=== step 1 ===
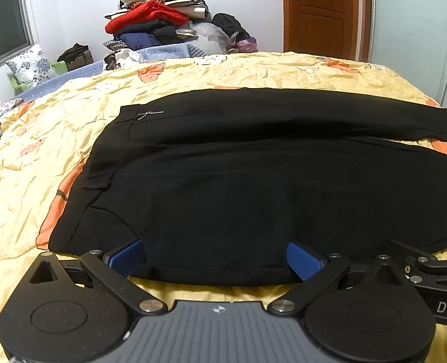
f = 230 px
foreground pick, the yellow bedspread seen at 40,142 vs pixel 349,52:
The yellow bedspread seen at 40,142
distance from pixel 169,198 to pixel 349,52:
280.4 cm
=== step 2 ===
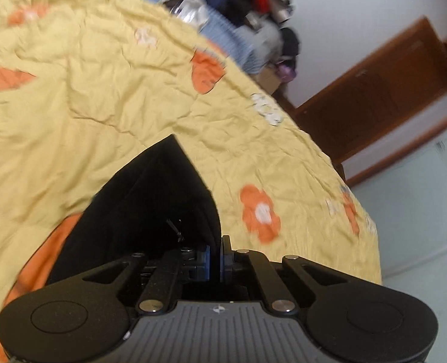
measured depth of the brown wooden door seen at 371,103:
194.5 cm
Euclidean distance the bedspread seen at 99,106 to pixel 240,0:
149.6 cm
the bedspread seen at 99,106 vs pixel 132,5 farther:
Pixel 132,5
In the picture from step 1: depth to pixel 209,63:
59.4 cm
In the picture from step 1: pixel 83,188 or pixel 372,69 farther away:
Pixel 372,69
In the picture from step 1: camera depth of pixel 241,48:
186.3 cm
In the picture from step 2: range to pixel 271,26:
150.7 cm
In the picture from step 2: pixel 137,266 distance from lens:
8.5 cm
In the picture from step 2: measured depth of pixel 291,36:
167.7 cm
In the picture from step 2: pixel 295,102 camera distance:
227.2 cm
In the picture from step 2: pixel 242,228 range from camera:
30.4 cm
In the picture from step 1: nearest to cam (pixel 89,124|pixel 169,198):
Pixel 169,198
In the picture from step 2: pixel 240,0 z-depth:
116.0 cm
